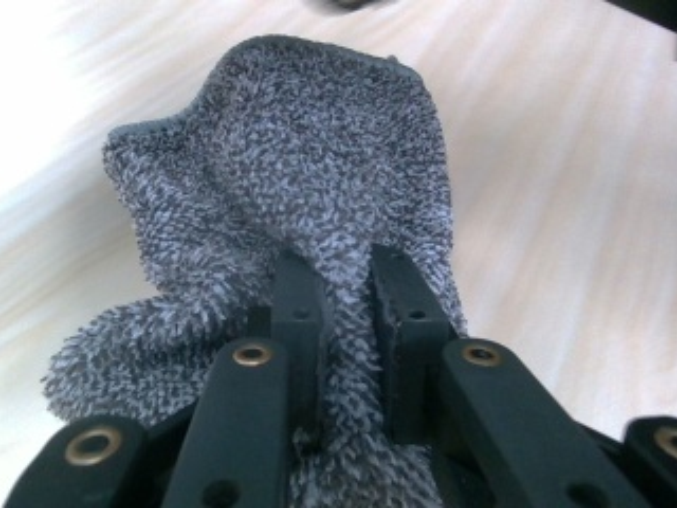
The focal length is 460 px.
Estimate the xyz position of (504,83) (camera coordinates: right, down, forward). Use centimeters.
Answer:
(9.5, -9.8, 27.2)

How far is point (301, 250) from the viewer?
95 mm

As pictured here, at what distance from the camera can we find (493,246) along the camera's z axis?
0.202 m

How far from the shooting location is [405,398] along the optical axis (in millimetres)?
77

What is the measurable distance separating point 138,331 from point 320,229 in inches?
1.64

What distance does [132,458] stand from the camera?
5.2 cm

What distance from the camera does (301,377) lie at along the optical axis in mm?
75

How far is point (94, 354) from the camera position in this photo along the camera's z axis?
0.086 m

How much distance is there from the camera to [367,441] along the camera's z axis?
0.078m

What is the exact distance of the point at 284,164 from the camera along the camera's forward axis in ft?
0.331

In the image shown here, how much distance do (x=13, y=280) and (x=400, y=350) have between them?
0.135 meters

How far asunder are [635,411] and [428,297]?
0.140 m

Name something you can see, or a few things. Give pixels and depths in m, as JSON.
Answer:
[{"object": "cloth", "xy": [293, 180], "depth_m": 0.100}]

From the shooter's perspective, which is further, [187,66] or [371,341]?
[187,66]

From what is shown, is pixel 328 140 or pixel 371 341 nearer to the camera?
pixel 371 341

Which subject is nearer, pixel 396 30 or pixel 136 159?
pixel 136 159

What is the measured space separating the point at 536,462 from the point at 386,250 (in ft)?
0.181

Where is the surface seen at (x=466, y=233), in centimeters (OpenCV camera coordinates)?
(5.4, -0.9, 20.3)
